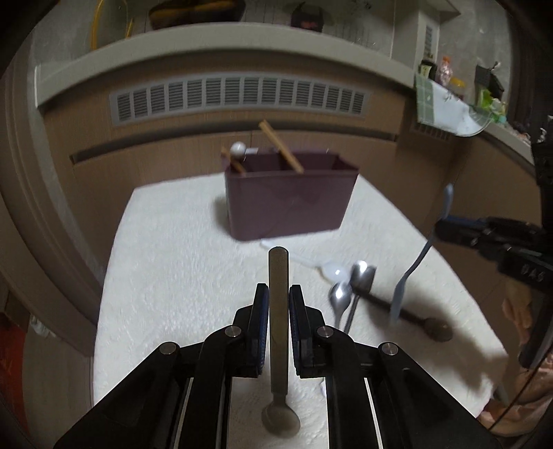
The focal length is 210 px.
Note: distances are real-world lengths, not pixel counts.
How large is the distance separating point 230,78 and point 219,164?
0.636 ft

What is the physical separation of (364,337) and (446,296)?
171 millimetres

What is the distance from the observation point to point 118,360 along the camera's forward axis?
0.149 m

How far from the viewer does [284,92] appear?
0.373m

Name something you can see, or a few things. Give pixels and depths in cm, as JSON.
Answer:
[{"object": "flat metal spoon", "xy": [278, 311], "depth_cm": 10.2}, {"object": "dark wooden spoon", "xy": [415, 316], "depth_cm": 21.5}, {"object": "white plastic spoon", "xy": [334, 269], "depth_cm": 27.2}]

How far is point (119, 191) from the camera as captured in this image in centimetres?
39.6

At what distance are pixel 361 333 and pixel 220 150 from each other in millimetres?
425

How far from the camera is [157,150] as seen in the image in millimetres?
376

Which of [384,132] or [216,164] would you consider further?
[384,132]

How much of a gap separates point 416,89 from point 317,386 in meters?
0.674

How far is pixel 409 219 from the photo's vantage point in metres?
0.827

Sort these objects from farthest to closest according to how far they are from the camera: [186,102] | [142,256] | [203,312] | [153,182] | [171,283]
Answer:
[153,182] → [186,102] → [142,256] → [171,283] → [203,312]

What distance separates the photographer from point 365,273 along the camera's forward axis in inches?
10.57

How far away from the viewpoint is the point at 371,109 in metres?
0.443

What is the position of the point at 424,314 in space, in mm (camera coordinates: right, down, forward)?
(200, 110, 223)

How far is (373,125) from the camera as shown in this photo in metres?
0.478

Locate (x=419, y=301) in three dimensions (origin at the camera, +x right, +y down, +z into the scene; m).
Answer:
(0.200, 0.095, 0.240)

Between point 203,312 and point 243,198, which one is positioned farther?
point 243,198
